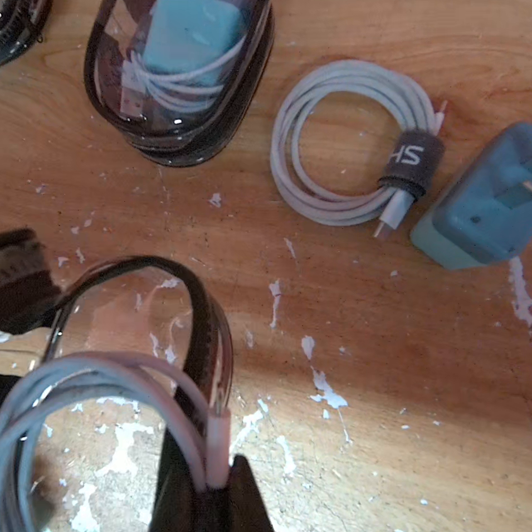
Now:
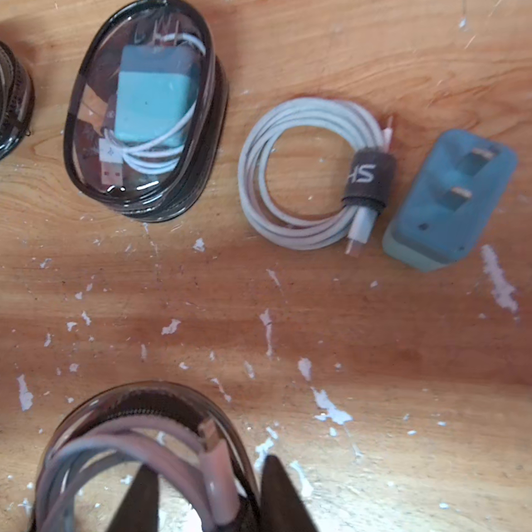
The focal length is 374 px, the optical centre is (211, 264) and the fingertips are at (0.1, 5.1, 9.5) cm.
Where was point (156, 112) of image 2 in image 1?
[194, 42]
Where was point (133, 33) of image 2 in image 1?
out of view
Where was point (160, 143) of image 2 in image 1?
[194, 78]
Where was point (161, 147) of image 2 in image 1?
[194, 83]
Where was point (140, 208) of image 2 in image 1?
[159, 146]
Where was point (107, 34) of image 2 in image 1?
out of view
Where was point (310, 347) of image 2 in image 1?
[316, 326]
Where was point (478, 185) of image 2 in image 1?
out of view
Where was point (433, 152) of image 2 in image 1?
[496, 144]
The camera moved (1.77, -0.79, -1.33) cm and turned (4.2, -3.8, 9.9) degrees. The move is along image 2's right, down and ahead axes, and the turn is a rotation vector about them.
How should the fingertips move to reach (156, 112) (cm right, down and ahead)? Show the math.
In image 1: (194, 42)
Lens distortion: small, but non-square pixels can throw off triangulation
Depth ≈ 19.2 cm
Right of the camera ≈ -2.8 cm
Down from the camera ≈ -7.3 cm
From the fingertips = (right, down, depth) - fingertips = (-2.8, -7.3, 19.2) - (0.1, 5.1, 9.5) = (-2.9, -12.4, 9.7) cm
Between the fingers? no
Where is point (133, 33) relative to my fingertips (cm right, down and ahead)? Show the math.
In image 1: out of view, so can't triangulate
Depth ≈ 20.0 cm
Right of the camera ≈ -4.2 cm
Down from the camera ≈ -11.5 cm
From the fingertips = (right, down, depth) - fingertips = (-4.2, -11.5, 20.0) - (0.1, 5.1, 9.5) = (-4.3, -16.6, 10.5) cm
Between the fingers? no
